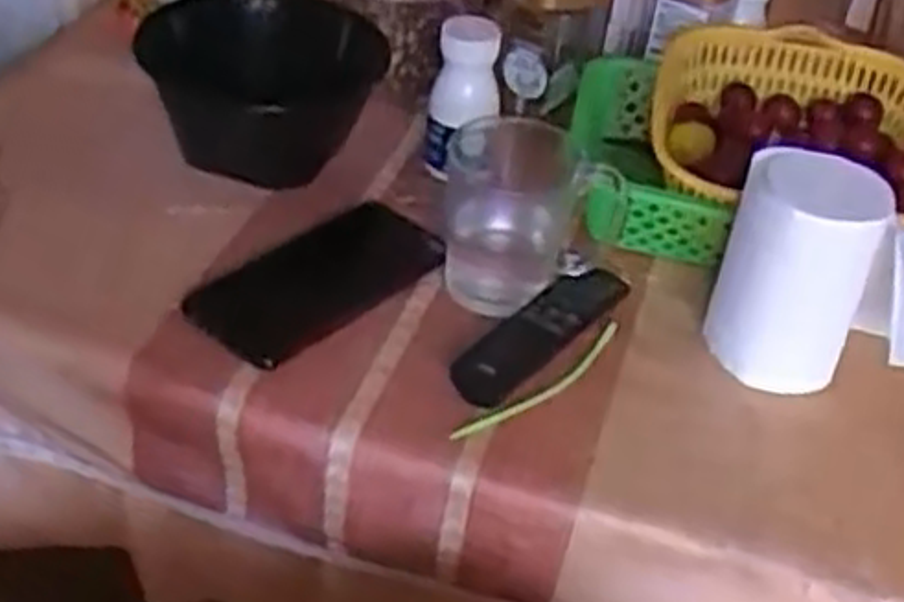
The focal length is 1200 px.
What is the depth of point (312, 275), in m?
0.735
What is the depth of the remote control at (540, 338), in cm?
71.6
